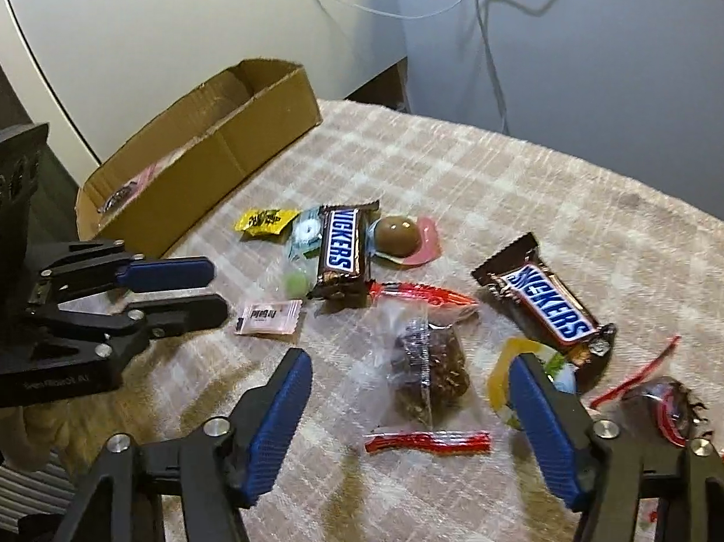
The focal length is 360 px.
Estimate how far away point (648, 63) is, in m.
0.415
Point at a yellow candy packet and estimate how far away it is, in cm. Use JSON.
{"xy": [254, 221], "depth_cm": 24.8}
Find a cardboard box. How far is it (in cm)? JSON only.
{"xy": [221, 131], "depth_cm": 25.3}
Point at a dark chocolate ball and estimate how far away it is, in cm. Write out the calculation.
Position in the image: (397, 236)
Opposite edges: (374, 236), (420, 236)
Apparent span = 420 - 374 = 46 px
Real span ≈ 2.7 cm
Depth = focal length · real span / apparent span = 360 · 2.7 / 46 = 21.1 cm
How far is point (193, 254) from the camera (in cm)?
25.6
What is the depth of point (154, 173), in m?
0.278
